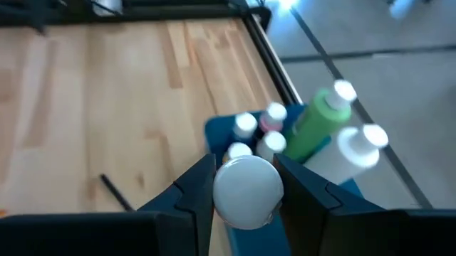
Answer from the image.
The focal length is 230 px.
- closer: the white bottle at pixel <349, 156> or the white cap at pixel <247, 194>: the white cap
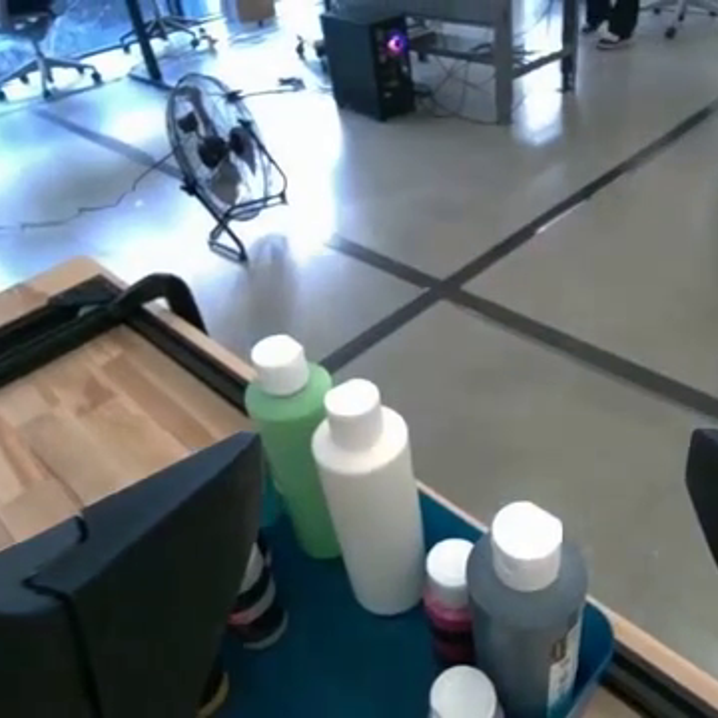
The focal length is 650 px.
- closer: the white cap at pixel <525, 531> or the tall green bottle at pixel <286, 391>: the white cap
